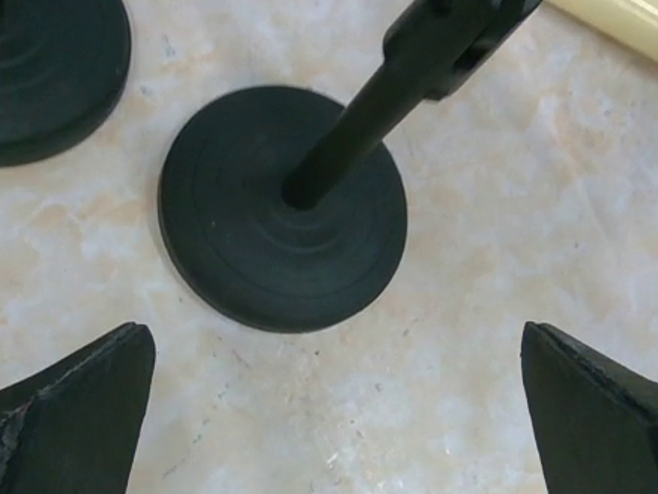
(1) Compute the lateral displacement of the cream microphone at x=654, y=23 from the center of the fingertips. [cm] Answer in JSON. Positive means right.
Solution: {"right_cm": 18.8}
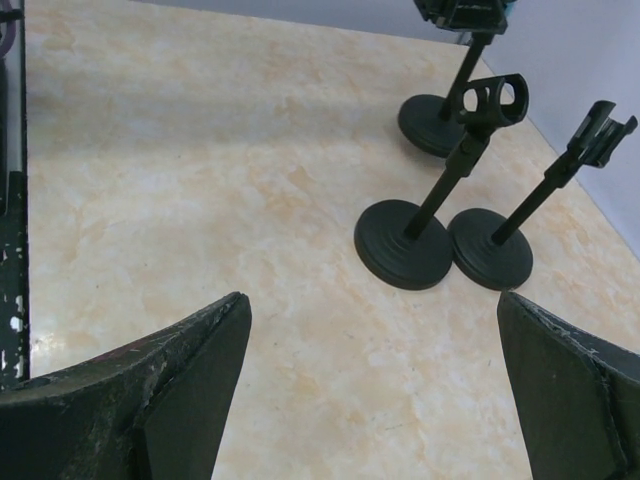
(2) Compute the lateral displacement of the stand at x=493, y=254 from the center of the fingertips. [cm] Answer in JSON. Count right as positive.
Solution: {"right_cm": 12.7}
